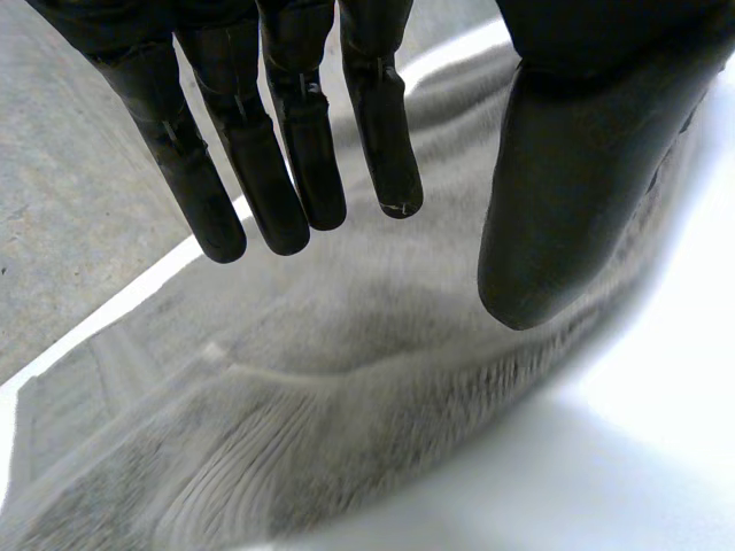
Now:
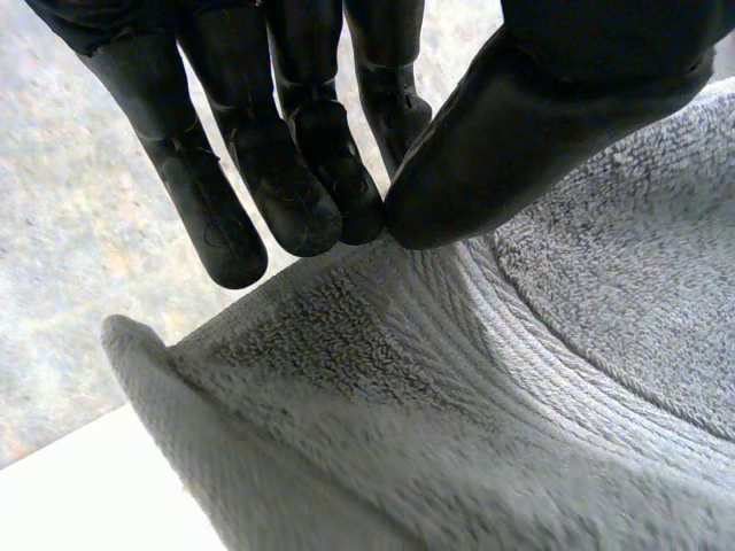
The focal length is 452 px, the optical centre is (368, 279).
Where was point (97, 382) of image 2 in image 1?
out of view
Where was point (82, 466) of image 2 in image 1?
out of view
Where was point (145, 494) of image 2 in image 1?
out of view
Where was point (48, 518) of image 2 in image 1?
out of view
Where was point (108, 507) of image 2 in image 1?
out of view
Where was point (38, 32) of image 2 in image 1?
out of view
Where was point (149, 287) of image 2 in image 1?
out of view
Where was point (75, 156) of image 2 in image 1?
out of view
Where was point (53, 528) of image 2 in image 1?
out of view
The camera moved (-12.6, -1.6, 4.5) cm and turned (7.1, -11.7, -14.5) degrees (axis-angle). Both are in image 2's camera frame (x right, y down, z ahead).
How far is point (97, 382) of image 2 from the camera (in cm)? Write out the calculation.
Same point in image 1: out of view, so can't triangulate
Depth ~ 49.4 cm
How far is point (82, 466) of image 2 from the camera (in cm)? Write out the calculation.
Same point in image 1: out of view, so can't triangulate
Depth ~ 40.7 cm
